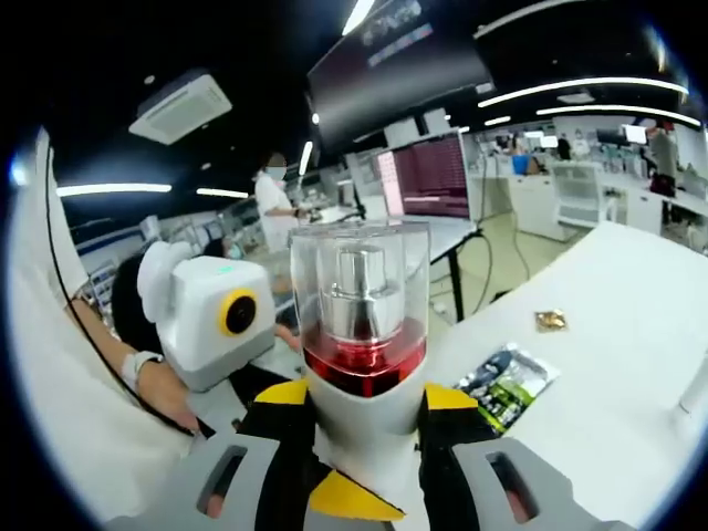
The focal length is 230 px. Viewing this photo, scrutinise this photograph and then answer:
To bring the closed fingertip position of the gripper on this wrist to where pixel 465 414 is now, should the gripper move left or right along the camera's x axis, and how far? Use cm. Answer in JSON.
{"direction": "right", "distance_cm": 2.6}

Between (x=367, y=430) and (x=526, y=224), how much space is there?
3014 millimetres

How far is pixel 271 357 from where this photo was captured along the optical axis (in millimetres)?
149

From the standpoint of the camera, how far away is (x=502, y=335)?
0.369 m

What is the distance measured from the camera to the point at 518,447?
0.153 feet

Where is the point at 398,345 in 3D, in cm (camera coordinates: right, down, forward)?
(0.9, 2.0, 6.7)

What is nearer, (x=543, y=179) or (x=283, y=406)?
(x=283, y=406)

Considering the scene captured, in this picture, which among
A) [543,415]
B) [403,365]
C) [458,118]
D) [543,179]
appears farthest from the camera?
[458,118]

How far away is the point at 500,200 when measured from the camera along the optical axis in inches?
120.50

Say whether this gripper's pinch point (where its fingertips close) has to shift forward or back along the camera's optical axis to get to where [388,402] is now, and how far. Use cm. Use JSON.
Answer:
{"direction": "back", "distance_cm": 5.8}

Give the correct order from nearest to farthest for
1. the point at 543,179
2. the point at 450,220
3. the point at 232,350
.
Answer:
the point at 232,350 → the point at 450,220 → the point at 543,179

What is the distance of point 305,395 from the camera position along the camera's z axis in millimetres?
86

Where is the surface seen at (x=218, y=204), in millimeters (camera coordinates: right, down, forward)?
(-3069, -1500, 3910)

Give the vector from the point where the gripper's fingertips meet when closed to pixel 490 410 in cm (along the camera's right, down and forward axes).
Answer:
(15.4, 12.6, 12.2)

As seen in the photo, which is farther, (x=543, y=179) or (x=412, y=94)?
(x=543, y=179)

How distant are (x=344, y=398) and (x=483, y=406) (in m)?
0.289

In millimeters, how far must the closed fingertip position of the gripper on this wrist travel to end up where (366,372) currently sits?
69

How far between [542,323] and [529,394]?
0.548 ft

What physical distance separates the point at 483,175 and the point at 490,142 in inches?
70.35

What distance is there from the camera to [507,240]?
8.017 feet

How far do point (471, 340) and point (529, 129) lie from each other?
492.8cm

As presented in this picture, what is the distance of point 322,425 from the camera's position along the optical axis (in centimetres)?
8.2

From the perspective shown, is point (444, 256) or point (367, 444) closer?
point (367, 444)

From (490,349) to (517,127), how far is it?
4.976 m

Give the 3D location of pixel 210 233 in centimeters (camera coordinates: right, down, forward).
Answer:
(-316.1, -87.1, 386.8)

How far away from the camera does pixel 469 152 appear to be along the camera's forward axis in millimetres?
3889

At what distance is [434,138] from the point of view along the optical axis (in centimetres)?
49.1
